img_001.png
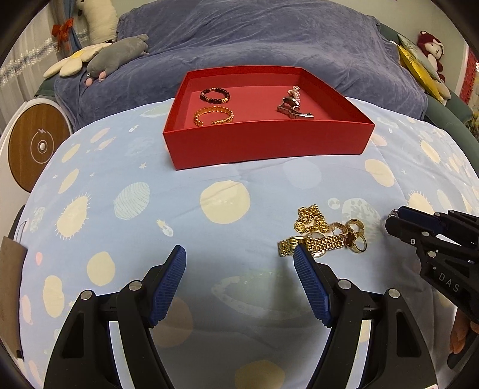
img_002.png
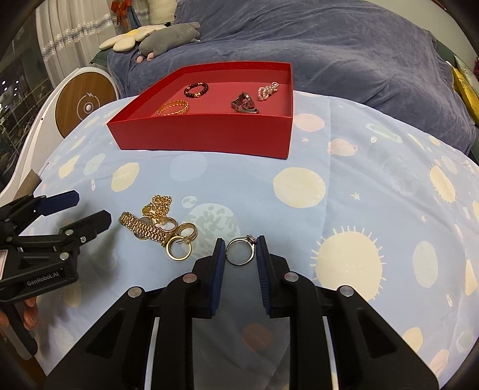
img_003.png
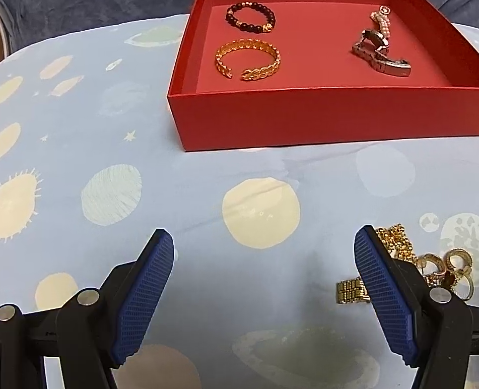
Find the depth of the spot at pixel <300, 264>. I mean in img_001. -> That's 106 mm.
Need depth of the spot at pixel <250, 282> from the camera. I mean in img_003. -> 162 mm, roughly.
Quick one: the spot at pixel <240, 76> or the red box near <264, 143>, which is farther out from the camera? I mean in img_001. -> The spot at pixel <240, 76>.
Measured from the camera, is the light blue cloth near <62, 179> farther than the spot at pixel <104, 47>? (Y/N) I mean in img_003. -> N
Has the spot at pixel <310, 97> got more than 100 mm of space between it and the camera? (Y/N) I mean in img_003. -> Y
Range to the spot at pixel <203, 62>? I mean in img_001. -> Approximately 600 mm.
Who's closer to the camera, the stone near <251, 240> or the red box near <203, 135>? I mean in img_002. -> That's the stone.
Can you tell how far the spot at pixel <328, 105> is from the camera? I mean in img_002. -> Somewhere near 253 mm.
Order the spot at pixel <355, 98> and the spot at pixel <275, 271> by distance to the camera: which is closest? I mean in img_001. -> the spot at pixel <275, 271>
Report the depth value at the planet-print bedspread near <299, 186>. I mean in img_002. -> The depth is 165 mm.
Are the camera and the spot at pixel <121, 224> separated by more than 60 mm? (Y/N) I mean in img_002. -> Y
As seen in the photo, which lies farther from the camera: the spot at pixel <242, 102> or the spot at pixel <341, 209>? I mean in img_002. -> That's the spot at pixel <242, 102>.
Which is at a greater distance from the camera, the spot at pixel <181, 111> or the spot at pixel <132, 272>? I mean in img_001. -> The spot at pixel <181, 111> is deeper.
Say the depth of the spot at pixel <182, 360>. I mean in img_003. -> It's roughly 142 mm from the lens.
